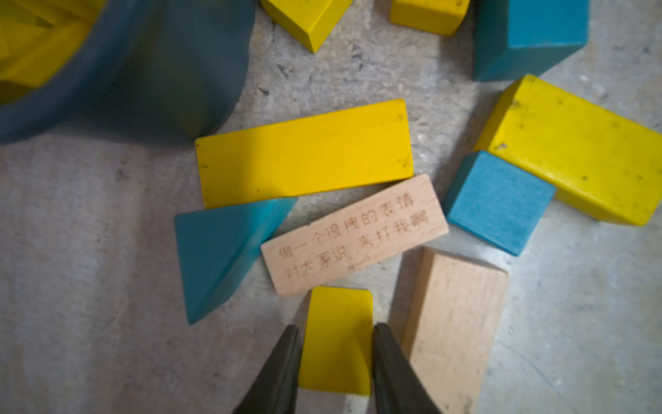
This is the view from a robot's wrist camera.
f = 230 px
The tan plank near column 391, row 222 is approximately 2.4 centimeters in width.
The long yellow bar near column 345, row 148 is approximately 2.9 centimeters in width.
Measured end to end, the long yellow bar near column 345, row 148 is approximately 8.9 centimeters.
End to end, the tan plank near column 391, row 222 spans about 7.4 centimeters.
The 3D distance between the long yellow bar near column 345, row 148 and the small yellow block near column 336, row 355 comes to 7.5 centimeters.
